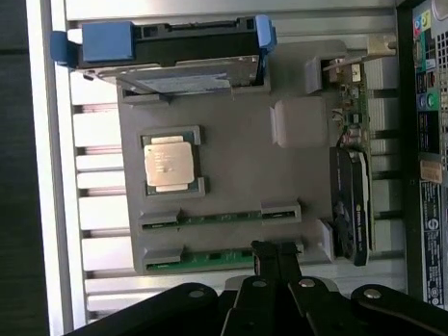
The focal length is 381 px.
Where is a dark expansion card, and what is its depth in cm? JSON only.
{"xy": [352, 200], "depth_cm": 28.8}
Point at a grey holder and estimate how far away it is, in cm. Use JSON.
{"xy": [241, 166], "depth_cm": 35.7}
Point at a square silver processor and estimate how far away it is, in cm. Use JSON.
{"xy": [170, 164], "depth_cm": 34.1}
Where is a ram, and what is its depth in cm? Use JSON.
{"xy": [219, 219], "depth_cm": 34.2}
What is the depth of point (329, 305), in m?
0.095
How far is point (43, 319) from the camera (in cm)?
120.3
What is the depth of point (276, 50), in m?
0.357
